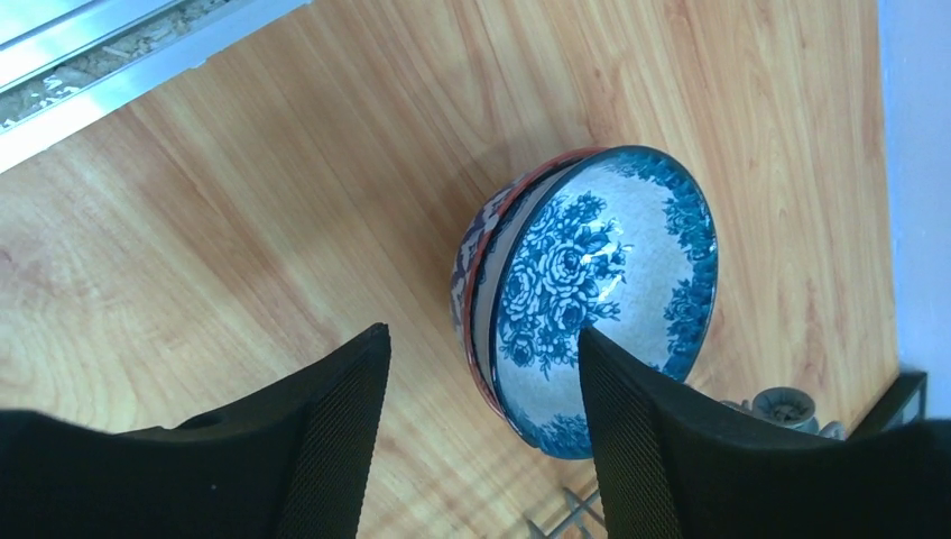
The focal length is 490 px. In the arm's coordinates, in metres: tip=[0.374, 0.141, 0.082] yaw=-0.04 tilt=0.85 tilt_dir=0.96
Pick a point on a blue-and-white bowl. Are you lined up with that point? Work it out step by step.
Blue-and-white bowl: at (609, 268)
Going straight down, the gripper lands at: (472, 329)
Gap right in the picture ≈ 0.093 m
Gap up in the picture ≈ 0.008 m
Picture right, in the arm's axes = (cos(yaw), sin(yaw)) = (cos(-0.04), sin(-0.04)) = (0.999, -0.040)
Picture up, in the arm's axes = (-sin(yaw), cos(yaw)) = (0.040, 0.999)
Move = gap right · picture right + gap up · picture up = 0.093 · (0.999, -0.040) + 0.008 · (0.040, 0.999) = (0.093, 0.004) m
New position = tip + move = (0.374, 0.141) + (0.093, 0.004) = (0.467, 0.145) m
Length of the move = √(0.093² + 0.004²) = 0.093 m
Lined up (within 0.02 m)? 0.093 ≥ 0.02, so no
